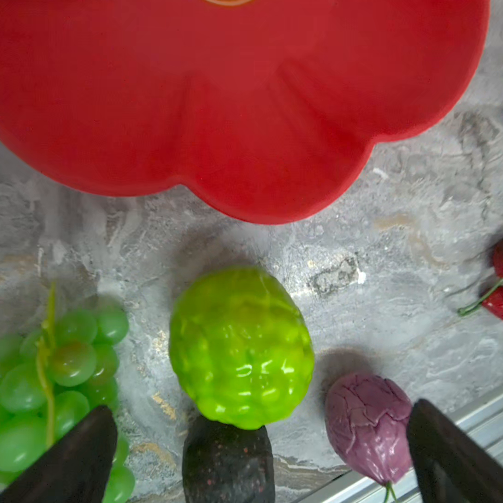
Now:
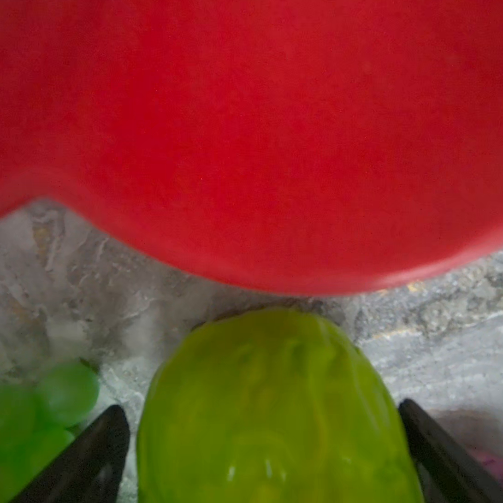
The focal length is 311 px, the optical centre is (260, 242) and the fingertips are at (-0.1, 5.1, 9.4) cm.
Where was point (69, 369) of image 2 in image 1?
[113, 309]
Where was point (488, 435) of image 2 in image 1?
[362, 366]
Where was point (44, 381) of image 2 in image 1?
[100, 314]
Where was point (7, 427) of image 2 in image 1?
[85, 331]
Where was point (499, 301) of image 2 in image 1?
[353, 274]
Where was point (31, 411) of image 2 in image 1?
[95, 327]
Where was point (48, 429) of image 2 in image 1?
[102, 343]
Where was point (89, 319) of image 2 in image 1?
[127, 280]
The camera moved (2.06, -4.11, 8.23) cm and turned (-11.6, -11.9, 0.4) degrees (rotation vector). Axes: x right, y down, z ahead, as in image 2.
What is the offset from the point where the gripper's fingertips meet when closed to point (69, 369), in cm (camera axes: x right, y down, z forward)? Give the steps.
In image 1: (113, 309)
Lens distortion: small
With the camera's turn undone = (113, 309) rotated by (11.6, 11.9, -0.4) degrees = (189, 243)
Disparity in y = 243 − 369 = -126 px
Pixels from centre = 243 − 242 = 1 px
Depth = (focal length × move down − pixels from centre × move ahead) ÷ disparity = (311 × (-4.11) − 1 × 8.23) ÷ (-126) = (-1278.21 − 8.23) ÷ (-126) = -1286.44 ÷ (-126) = 10.2 cm
Right of the camera ≈ -6.3 cm
Down from the camera ≈ 3.9 cm
Offset = (right, down, depth) − fingertips = (-6.3, 3.9, 10.2) − (-0.1, 5.1, 9.4) = (-6.2, -1.2, 0.8) cm
Would the fingertips close on that exact spot? no
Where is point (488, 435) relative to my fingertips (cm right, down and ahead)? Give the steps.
In image 1: (362, 366)
Lens distortion: small
With the camera's turn undone = (362, 366) rotated by (11.6, 11.9, -0.4) degrees = (432, 304)
Disparity in y = 304 − 435 = -131 px
Pixels from centre = 304 − 242 = 62 px
Depth = (focal length × move down − pixels from centre × move ahead) ÷ disparity = (311 × (-4.11) − 62 × 8.23) ÷ (-131) = (-1278.21 − 510.26) ÷ (-131) = -1788.47 ÷ (-131) = 13.7 cm
Right of the camera ≈ 10.1 cm
Down from the camera ≈ 8.0 cm
Offset = (right, down, depth) − fingertips = (10.1, 8.0, 13.7) − (-0.1, 5.1, 9.4) = (10.2, 2.9, 4.3) cm
Would the fingertips close on that exact spot? no
